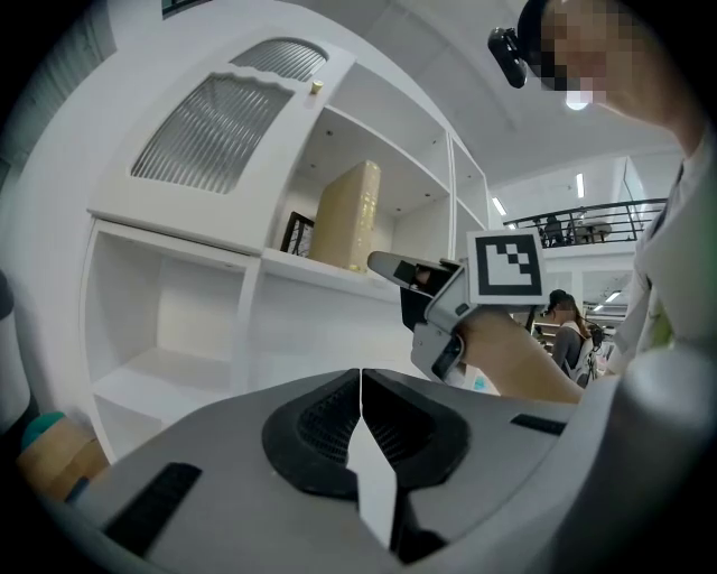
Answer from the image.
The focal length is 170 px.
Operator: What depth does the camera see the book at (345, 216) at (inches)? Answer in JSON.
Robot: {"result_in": 12.2}
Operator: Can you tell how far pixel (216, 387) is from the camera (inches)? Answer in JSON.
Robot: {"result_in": 12.5}
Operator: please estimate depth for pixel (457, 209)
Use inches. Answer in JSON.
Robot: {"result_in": 18.7}
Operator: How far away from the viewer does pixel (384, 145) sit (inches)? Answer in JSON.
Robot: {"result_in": 12.4}
